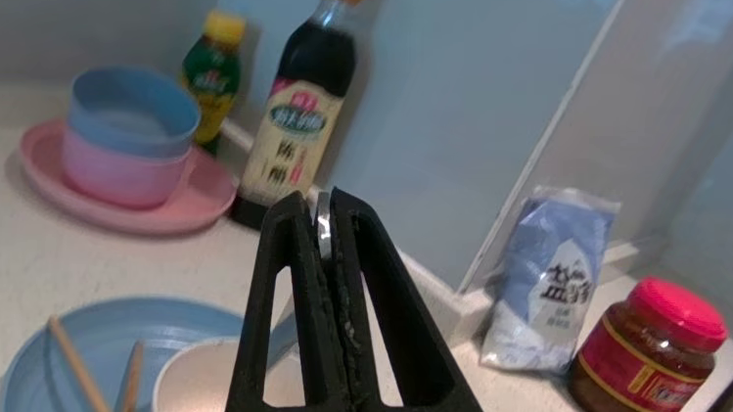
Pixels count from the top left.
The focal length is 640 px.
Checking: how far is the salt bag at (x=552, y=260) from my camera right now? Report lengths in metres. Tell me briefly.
From where the picture was taken, the salt bag at (x=552, y=260) is about 0.526 m away.

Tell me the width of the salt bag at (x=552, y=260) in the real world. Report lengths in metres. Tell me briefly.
The true width of the salt bag at (x=552, y=260) is 0.075 m.

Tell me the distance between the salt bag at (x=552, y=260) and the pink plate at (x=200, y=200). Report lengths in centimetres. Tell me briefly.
Going straight from the salt bag at (x=552, y=260) to the pink plate at (x=200, y=200) covers 32.3 cm.

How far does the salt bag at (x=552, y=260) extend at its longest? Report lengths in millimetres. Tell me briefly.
The real-world length of the salt bag at (x=552, y=260) comes to approximately 160 mm.

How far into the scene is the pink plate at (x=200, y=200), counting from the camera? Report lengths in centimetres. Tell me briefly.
Along the camera's viewing axis, the pink plate at (x=200, y=200) is 62.1 cm out.

